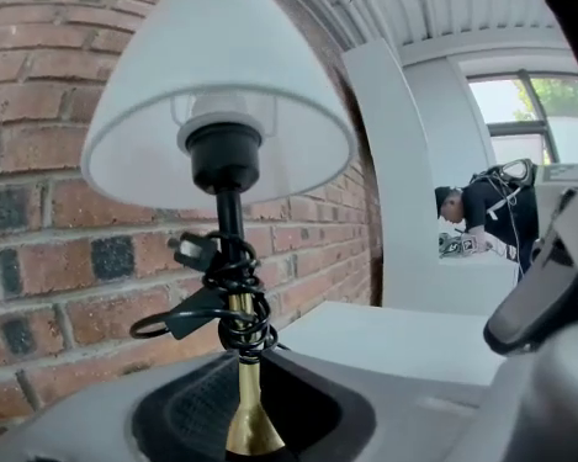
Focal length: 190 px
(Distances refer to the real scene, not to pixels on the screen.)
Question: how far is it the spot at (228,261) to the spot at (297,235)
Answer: 28.8 centimeters or so.

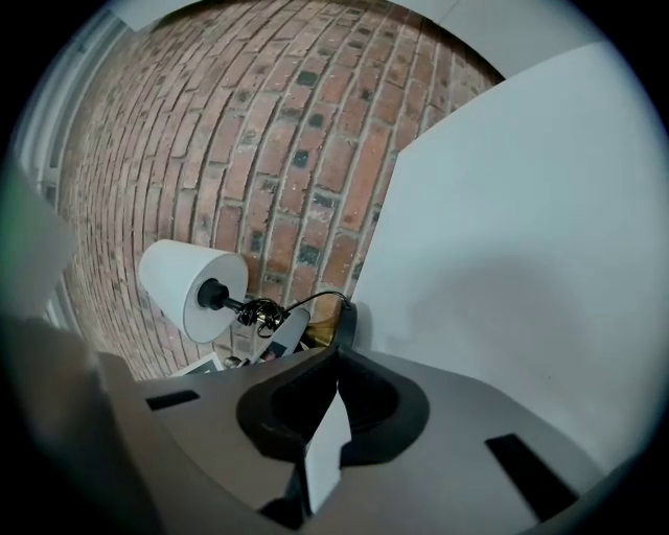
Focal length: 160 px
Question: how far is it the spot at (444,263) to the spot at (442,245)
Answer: 1.9 centimeters or so.

